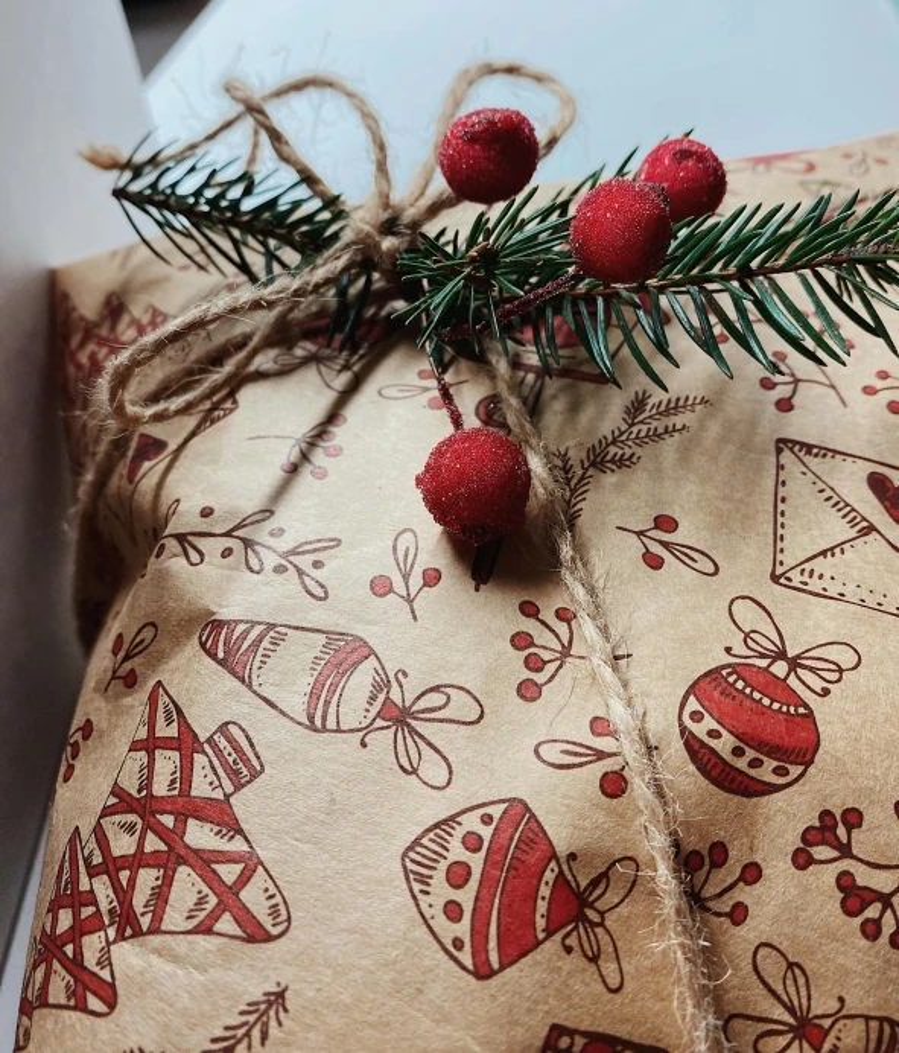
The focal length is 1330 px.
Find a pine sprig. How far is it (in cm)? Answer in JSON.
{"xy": [228, 215], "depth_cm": 24.5}
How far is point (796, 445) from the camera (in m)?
0.230
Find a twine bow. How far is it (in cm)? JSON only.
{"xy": [304, 286], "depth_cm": 23.0}
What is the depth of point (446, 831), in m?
0.199
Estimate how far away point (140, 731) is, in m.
0.217
